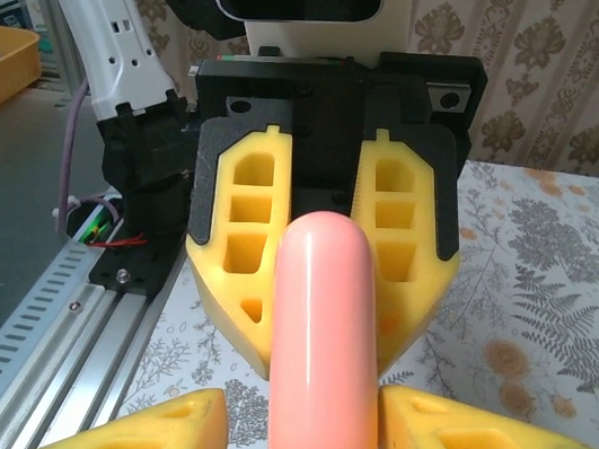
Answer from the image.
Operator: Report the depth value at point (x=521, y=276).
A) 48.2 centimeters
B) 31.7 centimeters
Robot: A) 48.2 centimeters
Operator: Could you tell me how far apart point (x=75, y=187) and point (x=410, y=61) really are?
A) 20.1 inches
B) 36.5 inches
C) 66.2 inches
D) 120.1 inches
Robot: A) 20.1 inches
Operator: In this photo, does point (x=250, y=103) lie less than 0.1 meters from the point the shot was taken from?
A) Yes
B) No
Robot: B) No
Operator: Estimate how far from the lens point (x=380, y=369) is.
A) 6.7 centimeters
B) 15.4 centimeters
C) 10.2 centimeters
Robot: C) 10.2 centimeters
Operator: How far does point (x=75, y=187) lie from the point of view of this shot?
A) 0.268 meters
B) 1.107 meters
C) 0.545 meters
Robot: C) 0.545 meters
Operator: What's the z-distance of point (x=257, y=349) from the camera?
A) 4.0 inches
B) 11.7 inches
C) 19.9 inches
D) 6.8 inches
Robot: A) 4.0 inches
